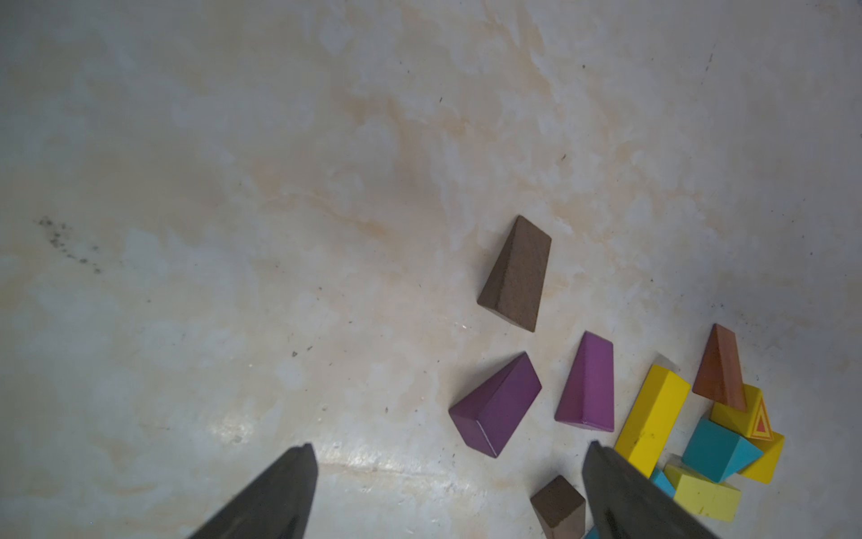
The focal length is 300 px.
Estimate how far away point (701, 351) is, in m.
0.257
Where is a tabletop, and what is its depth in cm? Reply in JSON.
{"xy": [234, 187], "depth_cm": 14.3}
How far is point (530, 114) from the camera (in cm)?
18.7
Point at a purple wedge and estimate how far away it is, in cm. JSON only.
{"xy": [497, 405], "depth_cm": 18.1}
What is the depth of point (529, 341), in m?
0.203
